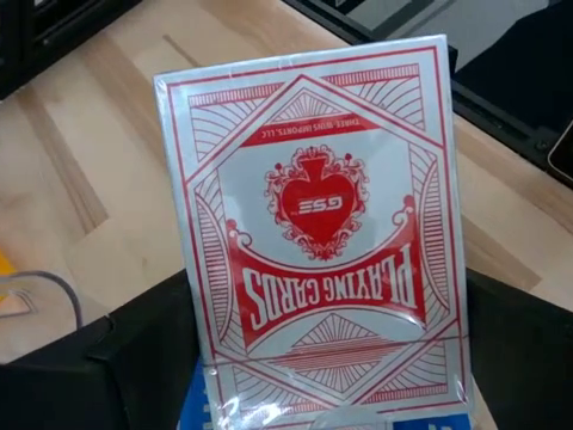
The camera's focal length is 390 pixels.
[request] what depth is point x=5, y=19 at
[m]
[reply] 0.361 meters
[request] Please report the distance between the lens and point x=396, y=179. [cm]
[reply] 8.8 centimeters
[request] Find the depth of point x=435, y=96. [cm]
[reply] 8.6 centimeters
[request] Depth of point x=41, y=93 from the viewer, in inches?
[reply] 15.1 inches
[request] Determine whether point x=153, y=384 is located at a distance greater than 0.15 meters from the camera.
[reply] no
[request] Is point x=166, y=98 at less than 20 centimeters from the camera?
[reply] yes
